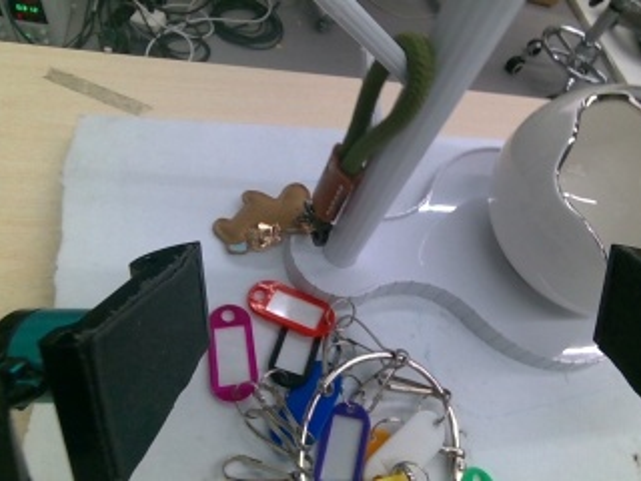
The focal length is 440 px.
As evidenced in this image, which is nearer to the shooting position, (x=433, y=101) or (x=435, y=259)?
(x=433, y=101)

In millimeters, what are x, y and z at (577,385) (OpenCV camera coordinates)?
(160, 90, 255)

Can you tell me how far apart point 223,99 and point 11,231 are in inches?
6.31

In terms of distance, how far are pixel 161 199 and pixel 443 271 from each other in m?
0.169

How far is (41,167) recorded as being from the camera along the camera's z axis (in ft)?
0.883

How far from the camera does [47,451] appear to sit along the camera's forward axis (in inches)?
7.26

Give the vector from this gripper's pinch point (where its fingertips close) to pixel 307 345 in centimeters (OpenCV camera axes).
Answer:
(-2.6, 4.7, 11.5)

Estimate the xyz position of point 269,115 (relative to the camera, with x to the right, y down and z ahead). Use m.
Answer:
(-0.037, -0.094, 0.332)

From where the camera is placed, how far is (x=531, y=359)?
250 mm

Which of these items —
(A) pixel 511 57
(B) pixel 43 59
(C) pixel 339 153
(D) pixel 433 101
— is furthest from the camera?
(A) pixel 511 57

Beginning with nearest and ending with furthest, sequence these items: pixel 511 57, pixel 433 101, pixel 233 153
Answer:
pixel 433 101 → pixel 233 153 → pixel 511 57

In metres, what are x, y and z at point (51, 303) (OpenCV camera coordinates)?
(-0.135, 0.032, 0.231)

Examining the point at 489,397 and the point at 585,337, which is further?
the point at 585,337

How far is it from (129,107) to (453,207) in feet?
0.755

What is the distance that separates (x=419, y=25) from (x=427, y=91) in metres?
1.722

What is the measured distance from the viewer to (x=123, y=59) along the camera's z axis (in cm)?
32.8

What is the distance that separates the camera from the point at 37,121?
11.19 inches

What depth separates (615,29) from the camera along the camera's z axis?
6.412 ft

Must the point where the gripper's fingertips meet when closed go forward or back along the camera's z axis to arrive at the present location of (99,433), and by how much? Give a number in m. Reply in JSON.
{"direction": "back", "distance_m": 0.050}

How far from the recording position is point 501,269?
0.268m

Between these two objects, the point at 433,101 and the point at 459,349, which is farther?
the point at 459,349

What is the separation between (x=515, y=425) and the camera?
233 millimetres

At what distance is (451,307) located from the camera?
0.846 ft

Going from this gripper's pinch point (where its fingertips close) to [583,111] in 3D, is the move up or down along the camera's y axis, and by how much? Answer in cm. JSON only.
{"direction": "up", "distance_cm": 7.5}

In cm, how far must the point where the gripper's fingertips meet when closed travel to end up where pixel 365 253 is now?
14.0

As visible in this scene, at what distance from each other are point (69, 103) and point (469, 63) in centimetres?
27.0

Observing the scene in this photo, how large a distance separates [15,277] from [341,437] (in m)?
0.183
